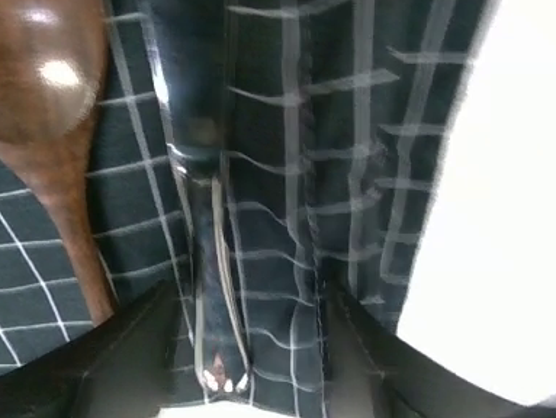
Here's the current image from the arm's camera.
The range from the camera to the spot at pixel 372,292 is 15.2 cm.
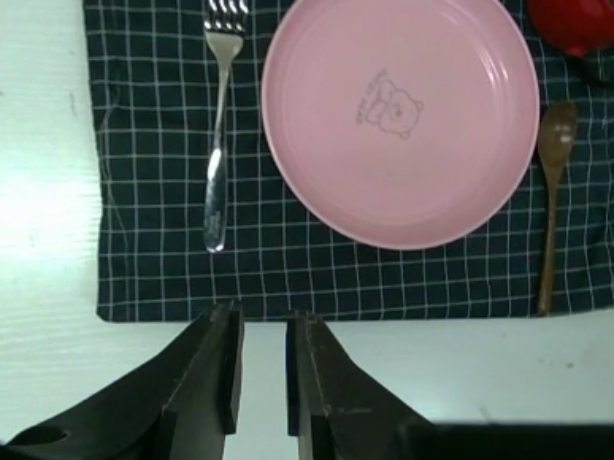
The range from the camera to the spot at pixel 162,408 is 8.7 cm.
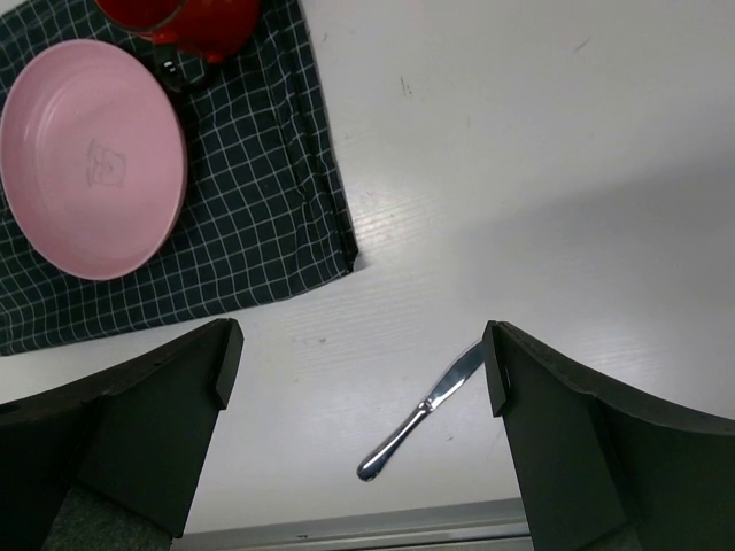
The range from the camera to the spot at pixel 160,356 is 10.8 cm.
